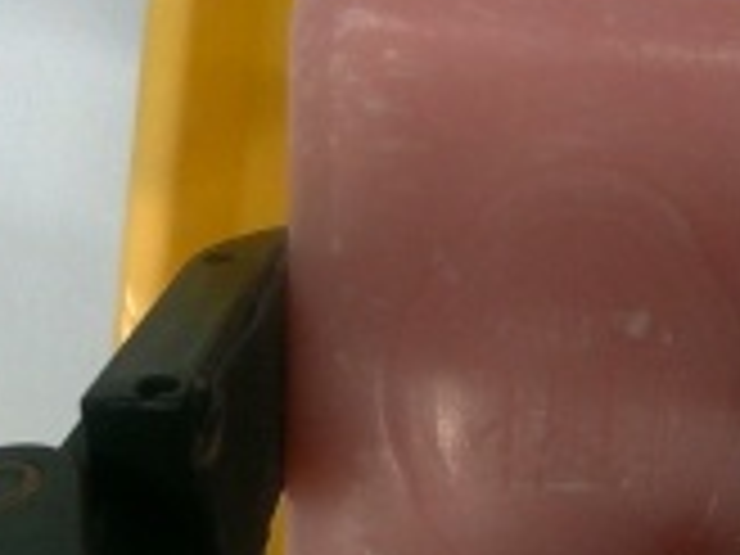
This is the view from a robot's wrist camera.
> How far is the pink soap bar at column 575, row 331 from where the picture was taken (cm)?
8.4 cm.
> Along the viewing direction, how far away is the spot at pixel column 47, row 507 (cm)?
6.6 cm.
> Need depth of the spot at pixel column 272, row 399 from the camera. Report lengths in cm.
8.7 cm.
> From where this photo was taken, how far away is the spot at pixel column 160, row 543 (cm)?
7.3 cm.
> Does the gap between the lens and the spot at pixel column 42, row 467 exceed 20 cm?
No.
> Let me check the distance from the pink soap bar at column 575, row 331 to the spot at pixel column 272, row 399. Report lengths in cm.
2.7 cm.
